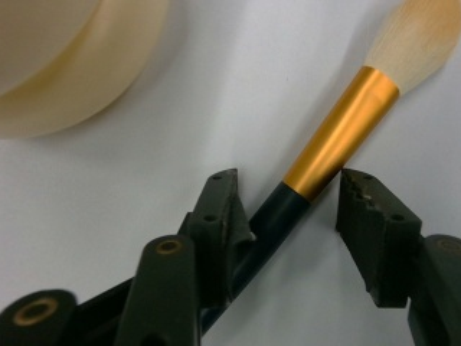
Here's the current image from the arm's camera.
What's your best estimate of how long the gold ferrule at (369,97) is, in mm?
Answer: ~47 mm.
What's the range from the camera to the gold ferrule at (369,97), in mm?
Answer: ~98 mm.
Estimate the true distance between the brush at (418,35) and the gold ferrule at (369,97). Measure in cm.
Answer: ~2.8 cm.
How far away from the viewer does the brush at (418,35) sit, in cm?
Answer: ~10.2 cm.
